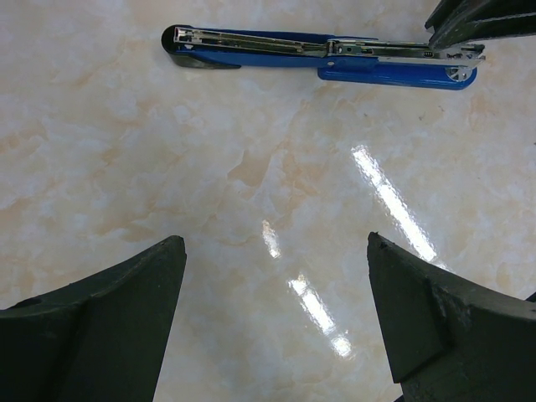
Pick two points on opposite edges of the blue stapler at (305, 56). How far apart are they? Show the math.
True span: about 27.9 cm
Endpoints: (163, 47), (476, 67)
Span in pixels = sqrt((476 - 163)^2 + (67 - 47)^2) = 314 px
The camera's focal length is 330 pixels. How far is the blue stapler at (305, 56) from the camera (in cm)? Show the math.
Distance = focal length * true span / span in pixels = 330 * 27.9 / 314 = 29.3 cm
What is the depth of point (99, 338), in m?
0.08
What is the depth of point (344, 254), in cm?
29.4
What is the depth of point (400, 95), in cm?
31.0
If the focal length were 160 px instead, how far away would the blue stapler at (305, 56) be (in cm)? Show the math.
Distance = focal length * true span / span in pixels = 160 * 27.9 / 314 = 14.2 cm
